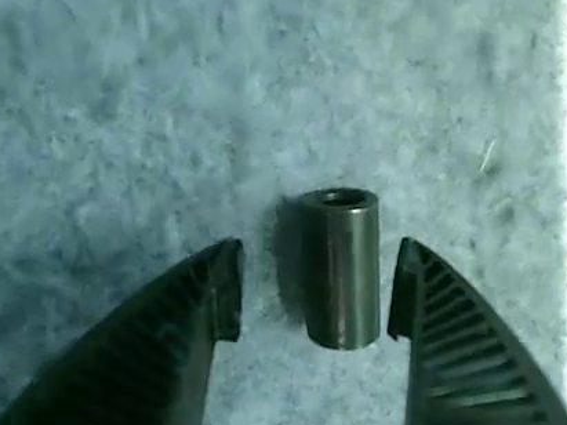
the short black cylindrical sleeve distance to camera:
143 millimeters
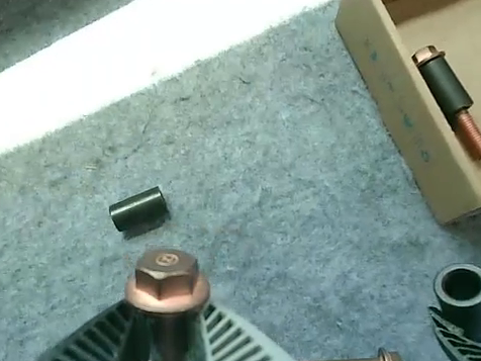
the loose black sleeve distance to camera:
282 millimeters
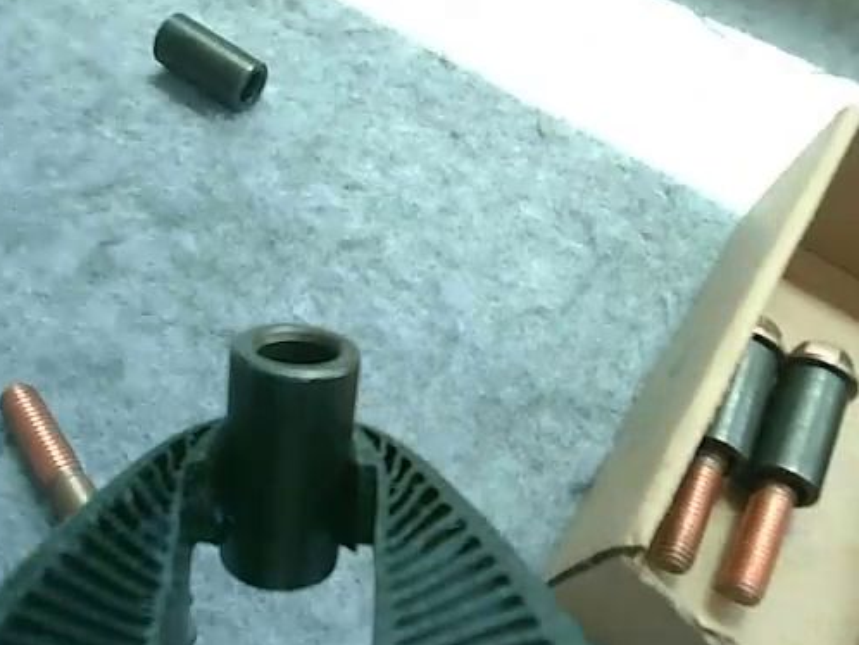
the sleeve distance to camera:
107 millimeters
